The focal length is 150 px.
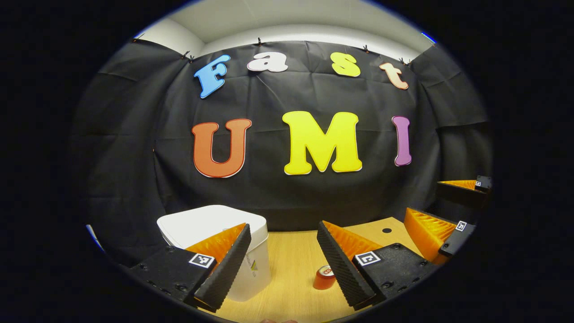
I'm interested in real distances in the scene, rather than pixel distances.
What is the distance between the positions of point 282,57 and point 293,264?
3.194ft

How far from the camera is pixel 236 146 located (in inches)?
20.12

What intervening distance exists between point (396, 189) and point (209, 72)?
3.701 ft

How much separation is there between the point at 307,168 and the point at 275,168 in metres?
0.118

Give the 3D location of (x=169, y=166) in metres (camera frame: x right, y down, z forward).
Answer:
(-0.547, 0.007, 0.506)

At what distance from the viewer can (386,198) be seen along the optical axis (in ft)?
1.717

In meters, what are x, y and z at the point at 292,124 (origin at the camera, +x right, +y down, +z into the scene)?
(0.020, -0.172, 0.507)

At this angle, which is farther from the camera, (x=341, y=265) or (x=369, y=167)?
(x=369, y=167)

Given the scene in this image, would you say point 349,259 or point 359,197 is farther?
point 359,197

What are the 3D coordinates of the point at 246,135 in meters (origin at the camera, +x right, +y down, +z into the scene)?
(-0.151, -0.125, 0.510)

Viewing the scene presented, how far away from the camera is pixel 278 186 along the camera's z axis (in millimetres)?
523

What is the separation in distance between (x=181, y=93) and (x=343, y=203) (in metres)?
0.966

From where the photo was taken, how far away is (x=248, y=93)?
1.662 ft

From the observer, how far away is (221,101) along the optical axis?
0.508 metres

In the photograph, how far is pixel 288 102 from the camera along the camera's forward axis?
1.652 ft

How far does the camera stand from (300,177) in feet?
1.692

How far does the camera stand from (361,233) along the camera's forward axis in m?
0.496

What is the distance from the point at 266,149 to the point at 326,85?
1.266ft

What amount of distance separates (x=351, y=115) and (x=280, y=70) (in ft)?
1.237

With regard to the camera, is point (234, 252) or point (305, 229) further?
point (305, 229)

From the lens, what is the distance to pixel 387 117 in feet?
1.626
